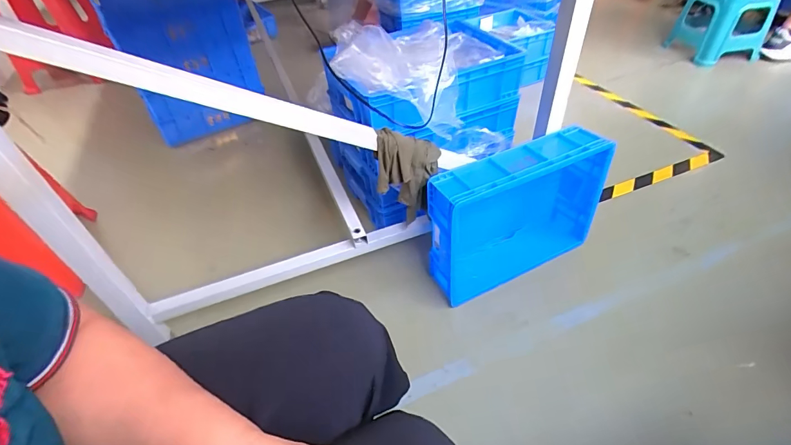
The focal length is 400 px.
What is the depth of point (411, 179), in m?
0.789
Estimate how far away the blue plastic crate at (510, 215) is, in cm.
90.6
